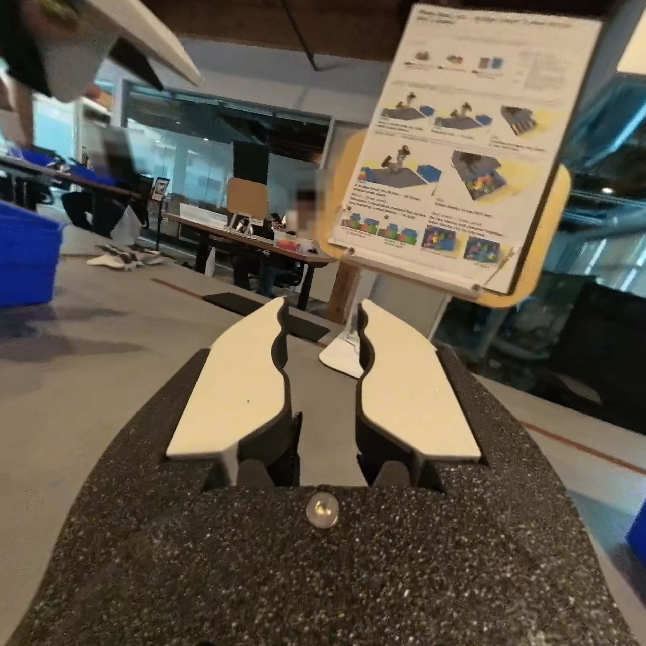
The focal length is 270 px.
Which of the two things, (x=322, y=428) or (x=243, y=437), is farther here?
(x=322, y=428)

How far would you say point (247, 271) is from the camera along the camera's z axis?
257.1 cm

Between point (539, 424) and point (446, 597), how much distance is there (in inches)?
19.95

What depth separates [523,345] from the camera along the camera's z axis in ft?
9.380

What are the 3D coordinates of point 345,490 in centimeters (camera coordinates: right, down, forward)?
(0.4, 3.1, 5.1)

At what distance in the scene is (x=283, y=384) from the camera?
0.079m

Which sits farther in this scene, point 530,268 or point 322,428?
point 530,268

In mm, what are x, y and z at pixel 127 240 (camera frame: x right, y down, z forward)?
(-2114, -890, 2934)

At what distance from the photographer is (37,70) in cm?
13.1

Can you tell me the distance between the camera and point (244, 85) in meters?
3.853

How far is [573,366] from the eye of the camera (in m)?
0.908

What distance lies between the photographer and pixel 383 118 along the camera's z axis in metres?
0.454

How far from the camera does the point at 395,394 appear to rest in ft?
0.249

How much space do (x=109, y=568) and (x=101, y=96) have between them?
23.347 ft

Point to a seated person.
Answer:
[277,225]

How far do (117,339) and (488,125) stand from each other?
59.9cm

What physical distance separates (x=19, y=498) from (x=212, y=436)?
169 millimetres

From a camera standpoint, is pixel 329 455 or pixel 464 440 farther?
pixel 329 455

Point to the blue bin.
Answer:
[24, 258]
